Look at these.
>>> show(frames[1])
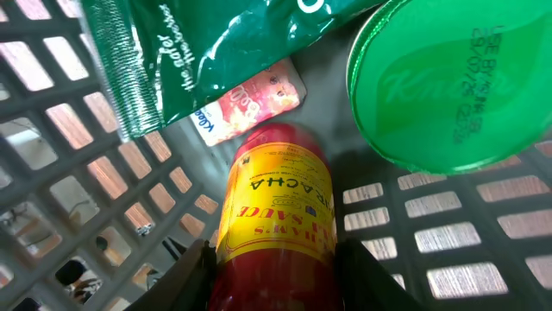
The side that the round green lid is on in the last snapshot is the right.
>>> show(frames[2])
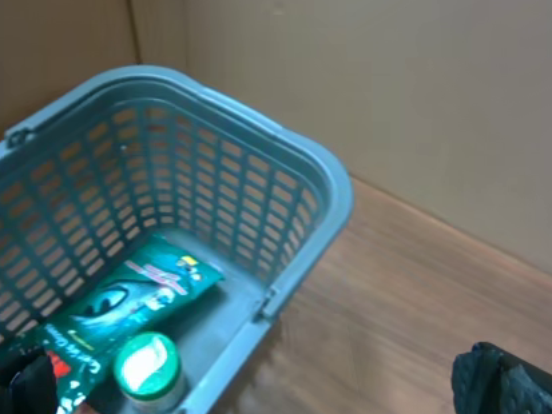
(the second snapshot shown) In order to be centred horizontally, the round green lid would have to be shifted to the right.
